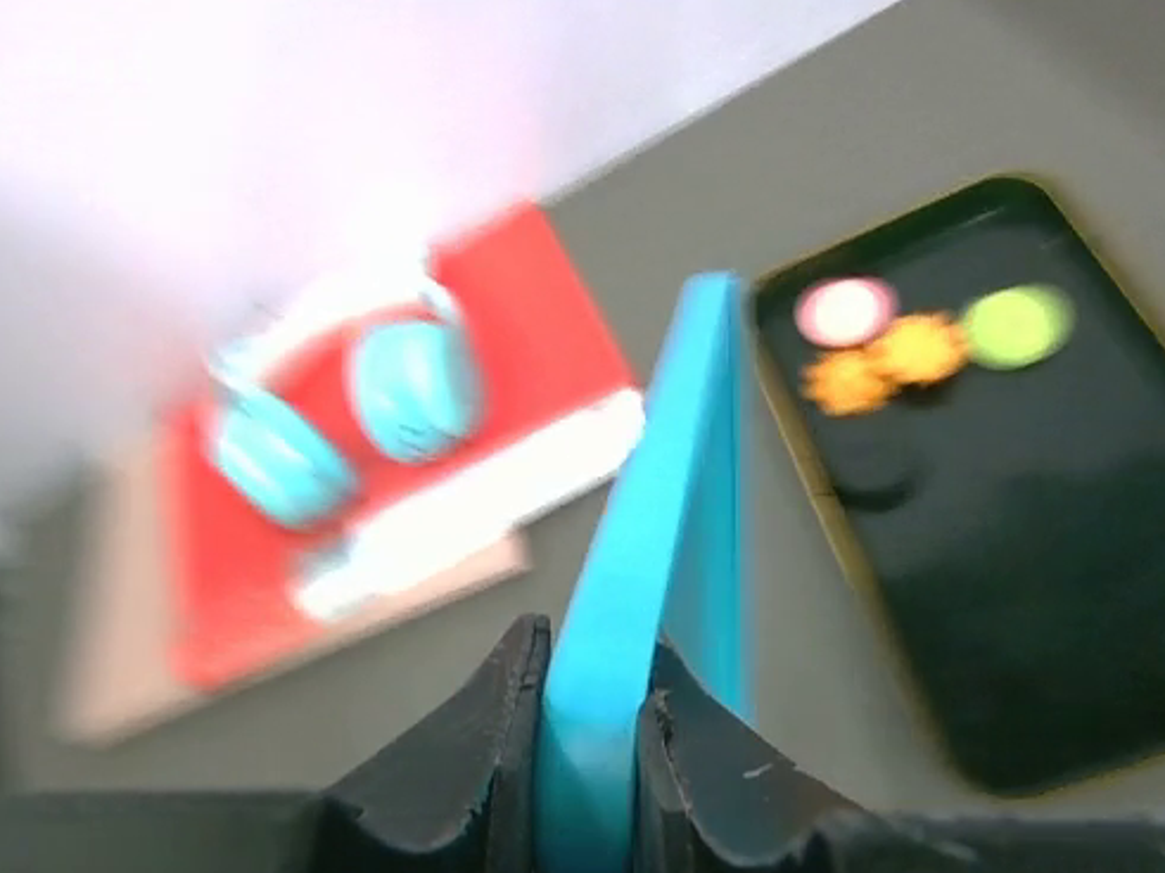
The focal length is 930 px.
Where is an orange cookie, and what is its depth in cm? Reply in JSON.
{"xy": [841, 383], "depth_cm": 49.4}
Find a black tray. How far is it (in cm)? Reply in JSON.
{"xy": [1095, 587], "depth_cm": 41.9}
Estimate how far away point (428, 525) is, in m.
0.53
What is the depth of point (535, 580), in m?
0.52
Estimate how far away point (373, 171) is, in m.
0.61
